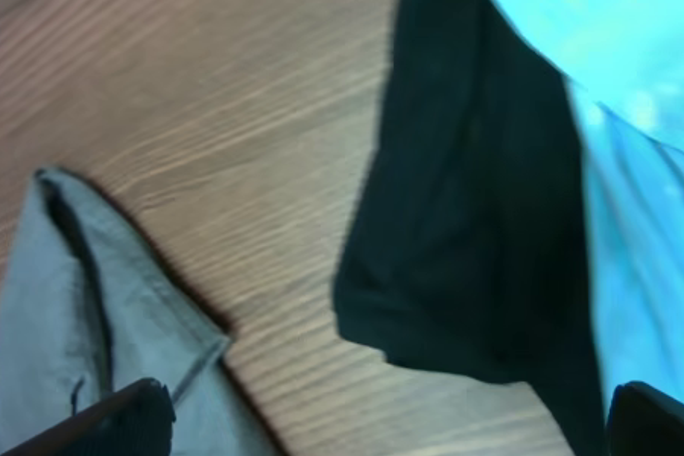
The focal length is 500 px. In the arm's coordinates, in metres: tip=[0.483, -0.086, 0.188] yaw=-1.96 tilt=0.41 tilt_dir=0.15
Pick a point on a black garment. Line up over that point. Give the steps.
Black garment: pixel (459, 291)
Where the gripper would land: (462, 265)
Offset right in the picture ≈ -0.002 m
Offset up in the picture ≈ -0.014 m
Picture right, in the arm's axes = (cos(yaw), sin(yaw)) = (cos(-1.96), sin(-1.96)) = (-0.379, -0.925)
Picture up, in the arm's axes = (-sin(yaw), cos(yaw)) = (0.925, -0.379)
Move = offset right × picture right + offset up × picture up = -0.002 × (-0.379, -0.925) + (-0.014) × (0.925, -0.379) = (-0.012, 0.007) m
New position = tip + move = (0.483, -0.086) + (-0.012, 0.007) = (0.471, -0.079) m
Length of the move = √((-0.012)² + 0.007²) = 0.014 m
Lined up before moving (within 0.02 m)? 0.014 < 0.02, so yes
